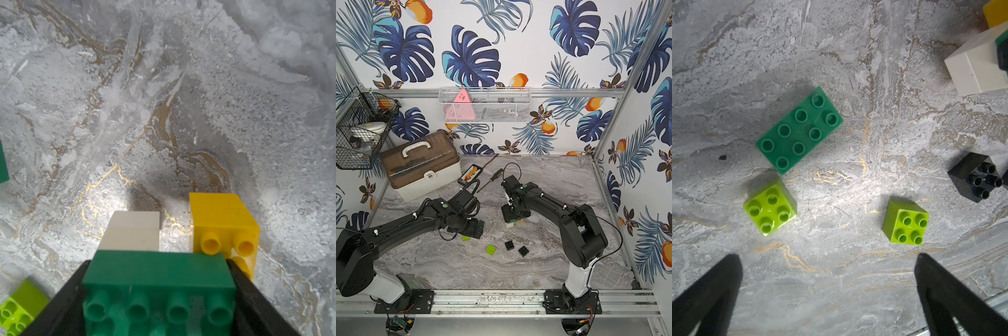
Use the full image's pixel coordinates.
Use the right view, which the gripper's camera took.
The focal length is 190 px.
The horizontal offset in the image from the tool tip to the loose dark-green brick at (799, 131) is 0.022 m to the left.
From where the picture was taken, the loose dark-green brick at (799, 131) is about 0.138 m away.
